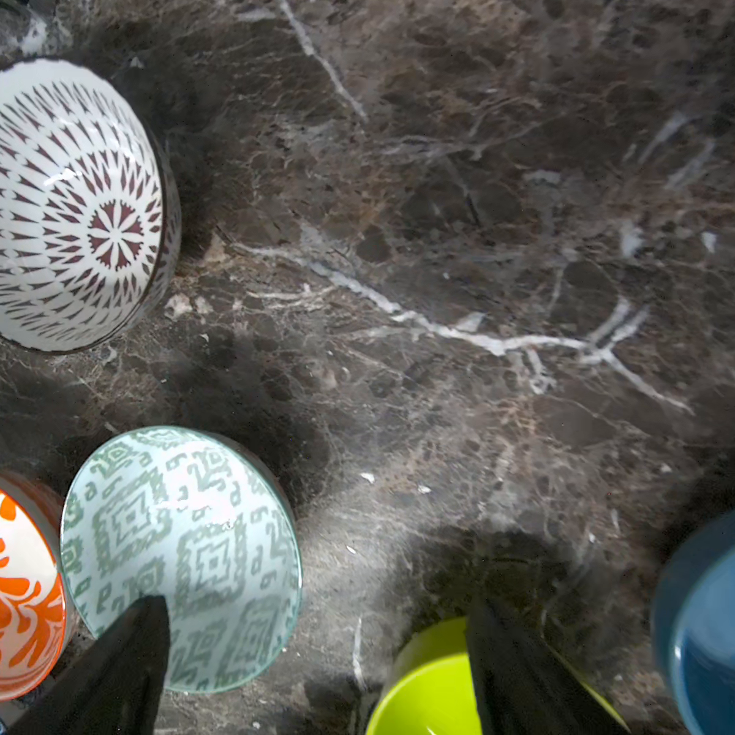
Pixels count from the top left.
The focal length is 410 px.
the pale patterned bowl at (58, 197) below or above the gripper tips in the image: above
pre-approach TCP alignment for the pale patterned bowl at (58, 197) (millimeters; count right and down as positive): (-133, -70)
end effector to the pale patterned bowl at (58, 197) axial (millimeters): 166
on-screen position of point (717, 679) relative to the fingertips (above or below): below
